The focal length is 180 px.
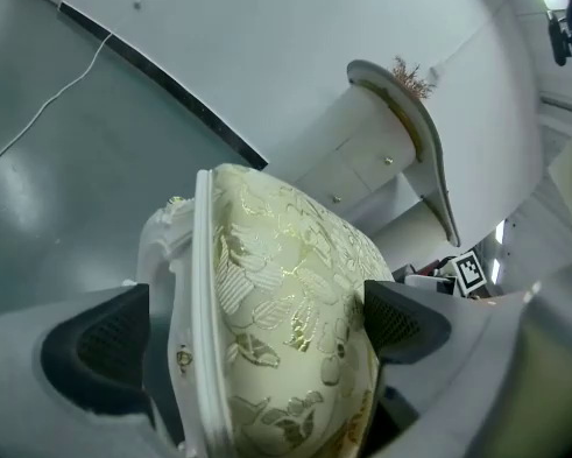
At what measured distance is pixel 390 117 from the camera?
452 millimetres

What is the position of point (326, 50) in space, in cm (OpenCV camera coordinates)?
(26.2, -93.5, 65.6)

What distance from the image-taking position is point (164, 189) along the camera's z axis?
52.8 cm

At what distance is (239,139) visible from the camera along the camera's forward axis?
99.0 cm

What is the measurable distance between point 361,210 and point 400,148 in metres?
0.854

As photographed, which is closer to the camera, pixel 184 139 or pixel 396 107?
pixel 396 107

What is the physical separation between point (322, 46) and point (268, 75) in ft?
1.128

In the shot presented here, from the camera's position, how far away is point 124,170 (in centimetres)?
41.8

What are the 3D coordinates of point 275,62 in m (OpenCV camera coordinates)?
(-0.026, -0.901, 0.702)

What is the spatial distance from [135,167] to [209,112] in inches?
26.00

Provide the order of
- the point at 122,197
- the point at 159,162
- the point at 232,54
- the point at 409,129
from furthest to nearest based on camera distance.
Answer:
the point at 232,54
the point at 159,162
the point at 409,129
the point at 122,197

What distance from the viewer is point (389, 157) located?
1.722 feet

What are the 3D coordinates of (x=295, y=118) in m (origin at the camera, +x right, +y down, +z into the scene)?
(0.072, -0.648, 0.914)

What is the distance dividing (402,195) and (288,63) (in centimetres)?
119.8

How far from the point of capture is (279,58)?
2.265ft

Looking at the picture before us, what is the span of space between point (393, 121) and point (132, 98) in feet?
3.832

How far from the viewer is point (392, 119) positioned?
45.5cm

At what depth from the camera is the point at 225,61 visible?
0.678 metres

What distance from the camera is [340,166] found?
56.7 cm

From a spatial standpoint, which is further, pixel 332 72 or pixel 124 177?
pixel 332 72

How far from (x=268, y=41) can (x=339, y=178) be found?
864 mm

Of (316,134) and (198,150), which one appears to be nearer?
(316,134)

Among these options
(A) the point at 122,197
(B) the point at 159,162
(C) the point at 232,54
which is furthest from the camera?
(C) the point at 232,54
